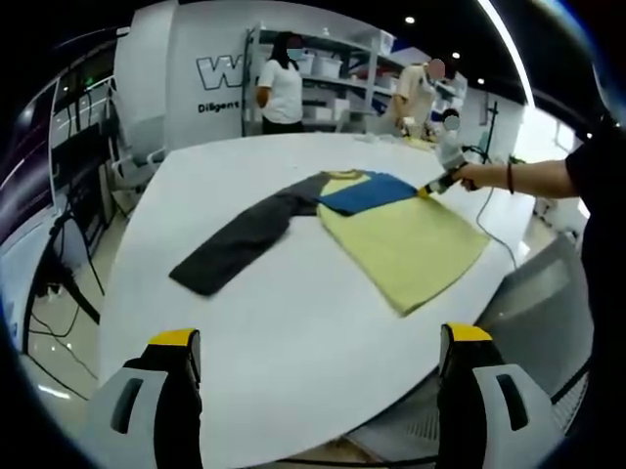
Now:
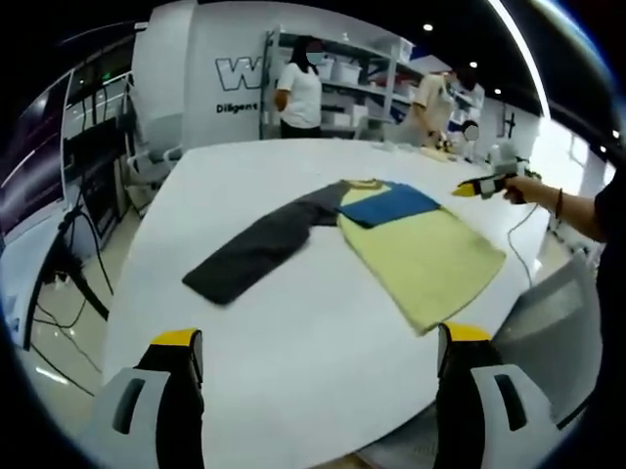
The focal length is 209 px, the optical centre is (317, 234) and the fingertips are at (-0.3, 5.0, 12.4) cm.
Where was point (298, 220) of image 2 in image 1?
[278, 212]
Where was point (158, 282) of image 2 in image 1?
[146, 280]
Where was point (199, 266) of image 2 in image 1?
[184, 261]
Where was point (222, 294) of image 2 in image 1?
[207, 286]
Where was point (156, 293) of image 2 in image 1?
[145, 290]
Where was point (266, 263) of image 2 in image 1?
[248, 254]
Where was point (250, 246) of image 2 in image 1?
[232, 240]
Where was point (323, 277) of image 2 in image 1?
[303, 265]
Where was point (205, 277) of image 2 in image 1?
[190, 270]
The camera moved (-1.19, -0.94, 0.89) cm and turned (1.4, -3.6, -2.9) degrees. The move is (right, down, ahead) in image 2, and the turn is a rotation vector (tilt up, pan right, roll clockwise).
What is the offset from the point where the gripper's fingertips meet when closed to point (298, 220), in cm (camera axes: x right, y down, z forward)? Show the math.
Same point in image 1: (278, 212)
Lens distortion: small
With the camera's turn undone = (278, 212) rotated by (-1.4, 3.6, 2.9) degrees = (293, 216)
Parallax in x = 293 - 298 = -5 px, too small to triangulate
Estimated depth ≈ 36.5 cm
Right of the camera = (x - centre x) * depth / focal length = (298 - 317) * 36.5 / 209 = -3.3 cm
Down from the camera = (y - centre y) * depth / focal length = (220 - 234) * 36.5 / 209 = -2.4 cm
From the fingertips = (right, down, depth) - fingertips = (-3.3, -2.4, 36.5) - (-0.3, 5.0, 12.4) = (-3.0, -7.4, 24.1) cm
Would the fingertips close on that exact spot? no
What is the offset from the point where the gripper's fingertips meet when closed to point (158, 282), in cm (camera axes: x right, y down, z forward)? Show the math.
Same point in image 1: (146, 280)
Lens distortion: too large to triangulate
Estimated depth ≈ 23.5 cm
Right of the camera ≈ -23.3 cm
Down from the camera ≈ 7.2 cm
From the fingertips = (right, down, depth) - fingertips = (-23.3, 7.2, 23.5) - (-0.3, 5.0, 12.4) = (-23.0, 2.2, 11.1) cm
Would the fingertips close on that exact spot? no
